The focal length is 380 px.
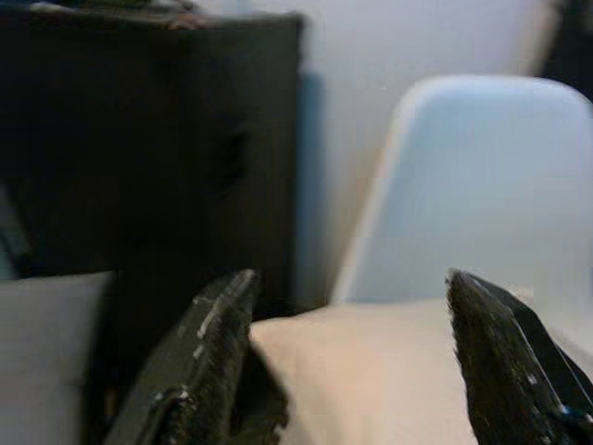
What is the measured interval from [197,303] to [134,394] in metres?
0.027

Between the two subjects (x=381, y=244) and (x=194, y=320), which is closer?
(x=194, y=320)

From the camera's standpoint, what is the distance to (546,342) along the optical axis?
74 mm

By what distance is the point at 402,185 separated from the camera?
425 mm

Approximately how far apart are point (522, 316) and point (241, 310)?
0.065 m

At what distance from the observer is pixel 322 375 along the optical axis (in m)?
0.367

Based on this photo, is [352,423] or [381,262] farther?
[381,262]

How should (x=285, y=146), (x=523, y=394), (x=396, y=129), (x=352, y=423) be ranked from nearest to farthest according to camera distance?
(x=523, y=394) → (x=352, y=423) → (x=396, y=129) → (x=285, y=146)

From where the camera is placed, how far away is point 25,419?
0.357m

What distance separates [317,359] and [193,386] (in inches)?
13.07

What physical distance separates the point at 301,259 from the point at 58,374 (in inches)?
23.20

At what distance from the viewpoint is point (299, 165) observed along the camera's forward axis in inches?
32.94

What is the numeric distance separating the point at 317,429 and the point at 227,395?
1.032ft

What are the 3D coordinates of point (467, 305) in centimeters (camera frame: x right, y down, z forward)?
(4.3, 2.2, 9.6)

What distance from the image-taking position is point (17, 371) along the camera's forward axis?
379mm

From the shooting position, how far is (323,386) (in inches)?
14.22

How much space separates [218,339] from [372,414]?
0.286m

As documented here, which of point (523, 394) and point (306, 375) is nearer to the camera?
point (523, 394)

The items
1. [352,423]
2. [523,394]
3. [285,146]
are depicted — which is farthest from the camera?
[285,146]

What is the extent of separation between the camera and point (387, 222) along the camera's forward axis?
43.4 cm

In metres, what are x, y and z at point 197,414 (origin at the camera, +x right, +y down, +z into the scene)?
(-0.019, 0.036, 0.069)

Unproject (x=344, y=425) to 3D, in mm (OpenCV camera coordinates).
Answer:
(40, 181, 331)

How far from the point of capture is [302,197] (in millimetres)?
873
